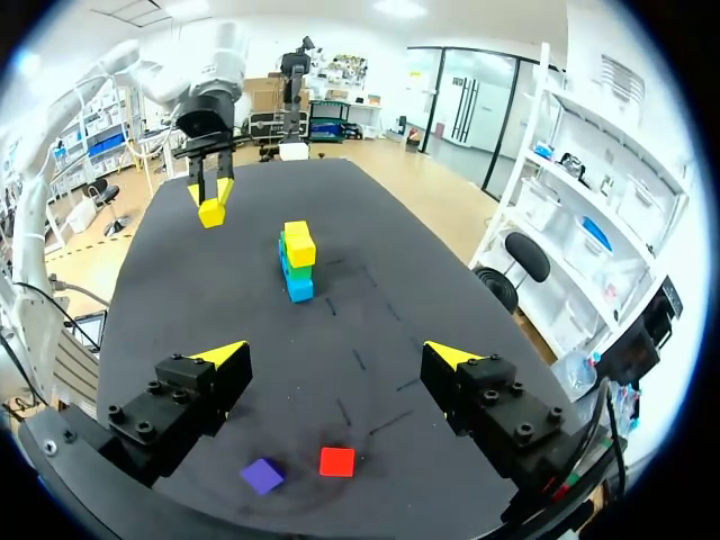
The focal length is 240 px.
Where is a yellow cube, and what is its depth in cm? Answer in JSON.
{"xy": [298, 244], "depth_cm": 29.4}
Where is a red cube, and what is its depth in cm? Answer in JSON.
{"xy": [335, 460], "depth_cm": 16.2}
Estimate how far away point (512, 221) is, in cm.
118.9
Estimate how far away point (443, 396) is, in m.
0.077
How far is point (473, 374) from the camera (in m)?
0.061
